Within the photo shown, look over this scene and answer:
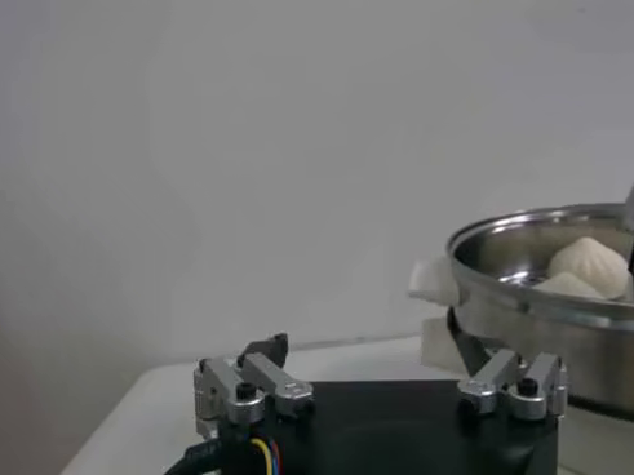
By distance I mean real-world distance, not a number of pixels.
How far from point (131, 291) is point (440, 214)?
0.506 metres

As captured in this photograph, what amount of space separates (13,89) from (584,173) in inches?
33.29

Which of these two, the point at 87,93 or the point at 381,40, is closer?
the point at 381,40

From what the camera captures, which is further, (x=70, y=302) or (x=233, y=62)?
(x=70, y=302)

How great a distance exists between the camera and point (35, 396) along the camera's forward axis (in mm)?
758

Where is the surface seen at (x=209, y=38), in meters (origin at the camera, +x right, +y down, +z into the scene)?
(-0.147, -0.276, 0.602)

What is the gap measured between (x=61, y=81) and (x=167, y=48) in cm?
16.1

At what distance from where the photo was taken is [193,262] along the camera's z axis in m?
0.684

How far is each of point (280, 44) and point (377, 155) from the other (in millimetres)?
205

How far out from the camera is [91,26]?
23.99 inches

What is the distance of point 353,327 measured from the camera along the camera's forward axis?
69.9 centimetres

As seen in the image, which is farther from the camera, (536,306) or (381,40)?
(381,40)

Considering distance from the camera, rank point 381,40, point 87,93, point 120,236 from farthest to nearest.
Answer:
point 120,236 → point 87,93 → point 381,40

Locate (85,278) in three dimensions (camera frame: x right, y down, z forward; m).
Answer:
(-0.364, 0.065, 0.699)

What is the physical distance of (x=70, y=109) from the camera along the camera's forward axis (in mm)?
638

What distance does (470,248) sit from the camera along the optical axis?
41.8 cm

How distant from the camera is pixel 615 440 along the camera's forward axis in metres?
0.238

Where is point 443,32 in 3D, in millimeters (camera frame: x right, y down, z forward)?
(177, -285, 580)

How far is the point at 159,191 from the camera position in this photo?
65.9cm

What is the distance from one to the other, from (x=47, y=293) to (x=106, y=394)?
197 millimetres

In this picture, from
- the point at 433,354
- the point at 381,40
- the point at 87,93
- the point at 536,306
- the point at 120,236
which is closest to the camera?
the point at 536,306

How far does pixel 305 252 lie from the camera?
0.670 meters

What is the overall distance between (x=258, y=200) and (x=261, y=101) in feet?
0.473
